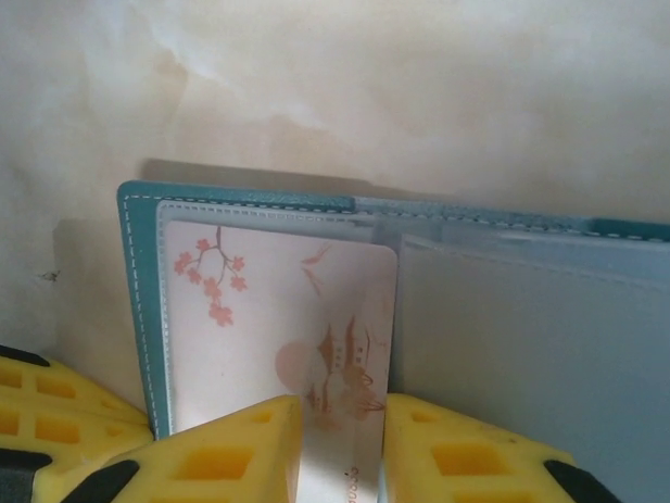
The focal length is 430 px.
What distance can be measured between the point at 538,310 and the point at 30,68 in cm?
13.9

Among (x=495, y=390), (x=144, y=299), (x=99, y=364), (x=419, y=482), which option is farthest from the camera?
(x=99, y=364)

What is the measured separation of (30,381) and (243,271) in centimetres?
6.9

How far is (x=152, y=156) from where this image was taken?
0.107m

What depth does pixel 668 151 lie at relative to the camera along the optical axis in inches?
2.78

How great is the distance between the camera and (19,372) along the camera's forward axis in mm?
113

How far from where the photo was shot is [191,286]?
0.327 ft

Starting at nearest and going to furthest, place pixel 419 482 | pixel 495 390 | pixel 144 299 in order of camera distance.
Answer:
1. pixel 419 482
2. pixel 495 390
3. pixel 144 299

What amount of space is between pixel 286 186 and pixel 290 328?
31 mm

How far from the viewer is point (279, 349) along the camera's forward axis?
94mm

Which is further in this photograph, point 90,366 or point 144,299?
point 90,366

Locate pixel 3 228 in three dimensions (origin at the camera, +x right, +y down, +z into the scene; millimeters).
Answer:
(-102, -7, 131)

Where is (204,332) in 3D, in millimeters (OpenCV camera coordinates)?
(-31, 19, 101)

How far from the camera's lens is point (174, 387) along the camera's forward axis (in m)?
0.109

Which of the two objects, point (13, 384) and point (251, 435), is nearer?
point (251, 435)

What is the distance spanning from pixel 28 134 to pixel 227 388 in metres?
0.091

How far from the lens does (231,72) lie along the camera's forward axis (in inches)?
3.74

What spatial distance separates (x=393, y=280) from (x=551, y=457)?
1.55 inches

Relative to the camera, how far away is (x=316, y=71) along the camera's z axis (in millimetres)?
88

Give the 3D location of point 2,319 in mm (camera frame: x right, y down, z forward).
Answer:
(-109, 22, 139)

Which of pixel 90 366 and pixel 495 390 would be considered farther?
pixel 90 366

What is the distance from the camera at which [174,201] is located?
9.8cm
